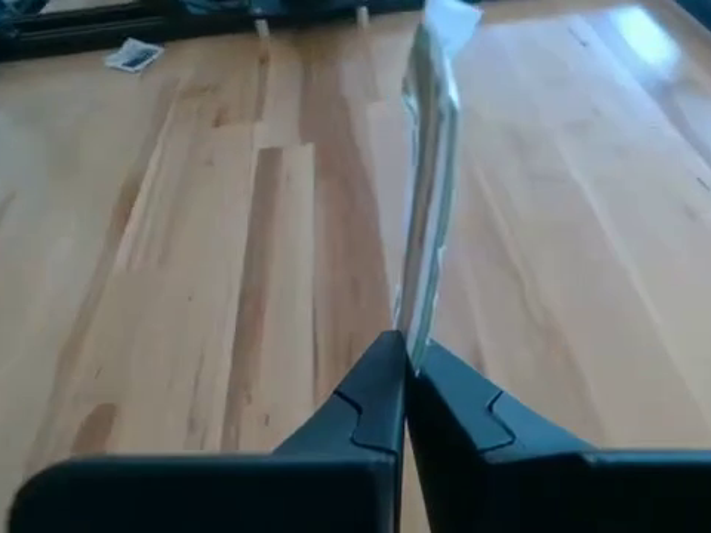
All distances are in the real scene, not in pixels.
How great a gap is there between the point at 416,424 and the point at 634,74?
1.385 ft

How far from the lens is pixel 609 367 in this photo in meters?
0.232

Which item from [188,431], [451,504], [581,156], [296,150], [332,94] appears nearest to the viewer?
[451,504]

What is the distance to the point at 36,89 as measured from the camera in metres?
0.486

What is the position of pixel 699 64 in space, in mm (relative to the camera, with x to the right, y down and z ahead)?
(288, -169, 395)

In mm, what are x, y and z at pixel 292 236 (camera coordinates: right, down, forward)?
(-41, -20, 314)

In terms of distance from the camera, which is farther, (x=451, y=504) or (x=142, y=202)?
(x=142, y=202)

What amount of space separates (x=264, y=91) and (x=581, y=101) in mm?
270

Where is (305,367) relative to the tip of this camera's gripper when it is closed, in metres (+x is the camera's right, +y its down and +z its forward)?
(-0.038, 0.034, 0.141)

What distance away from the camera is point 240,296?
0.938 ft

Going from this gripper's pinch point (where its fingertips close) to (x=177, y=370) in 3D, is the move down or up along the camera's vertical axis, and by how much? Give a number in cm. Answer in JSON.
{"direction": "down", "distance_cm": 3.7}

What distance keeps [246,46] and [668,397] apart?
0.478 m

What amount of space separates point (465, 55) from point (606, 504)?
46.6 cm

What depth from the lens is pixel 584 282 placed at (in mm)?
266

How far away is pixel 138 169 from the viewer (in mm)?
379

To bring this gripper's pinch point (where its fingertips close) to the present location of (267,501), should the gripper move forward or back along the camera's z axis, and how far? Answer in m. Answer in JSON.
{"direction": "back", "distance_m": 0.073}

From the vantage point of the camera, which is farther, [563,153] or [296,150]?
[296,150]

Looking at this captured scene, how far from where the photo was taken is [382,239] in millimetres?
303

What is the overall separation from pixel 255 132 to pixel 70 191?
148 mm

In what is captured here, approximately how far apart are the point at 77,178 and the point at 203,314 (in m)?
0.191

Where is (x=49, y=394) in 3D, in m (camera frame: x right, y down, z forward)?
(-0.163, 0.068, 0.256)

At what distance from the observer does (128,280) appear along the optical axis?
0.303 meters

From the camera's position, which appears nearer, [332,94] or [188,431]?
[188,431]

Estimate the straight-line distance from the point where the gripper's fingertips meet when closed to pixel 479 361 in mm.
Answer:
145

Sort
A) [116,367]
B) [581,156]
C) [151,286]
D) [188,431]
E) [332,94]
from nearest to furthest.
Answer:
[188,431]
[116,367]
[151,286]
[581,156]
[332,94]

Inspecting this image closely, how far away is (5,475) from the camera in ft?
0.754

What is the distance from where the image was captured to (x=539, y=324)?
0.825ft
